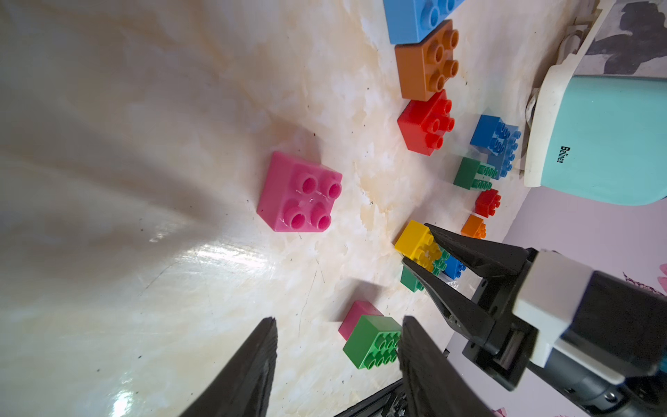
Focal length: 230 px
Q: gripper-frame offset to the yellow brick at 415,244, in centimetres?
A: 7.4 centimetres right, 4.3 centimetres down and 11.2 centimetres forward
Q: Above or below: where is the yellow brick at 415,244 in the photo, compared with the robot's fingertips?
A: Above
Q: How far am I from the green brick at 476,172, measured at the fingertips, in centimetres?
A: 23.6 centimetres
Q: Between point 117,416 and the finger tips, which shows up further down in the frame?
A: Point 117,416
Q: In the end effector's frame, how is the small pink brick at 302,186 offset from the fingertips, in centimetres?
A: 1.4 centimetres left, 4.9 centimetres up and 2.8 centimetres forward
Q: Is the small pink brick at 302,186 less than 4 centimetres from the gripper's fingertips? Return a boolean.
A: False
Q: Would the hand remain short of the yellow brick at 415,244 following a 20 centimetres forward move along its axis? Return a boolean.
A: False
